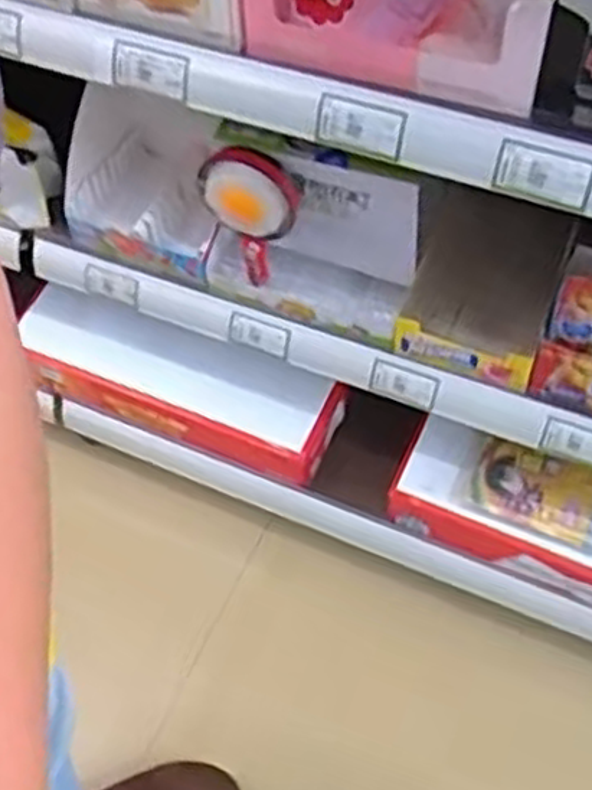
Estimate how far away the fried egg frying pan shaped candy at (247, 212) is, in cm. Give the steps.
Opposite edges: (204, 163), (269, 278)
Actual span ≈ 11.8 cm
Span in pixels = √((269 − 204)² + (278 − 163)²) = 132 px
Focal length ≈ 960 px
Depth = focal length × actual span ÷ span in pixels = 960 × 11.8 ÷ 132 = 85.8 cm
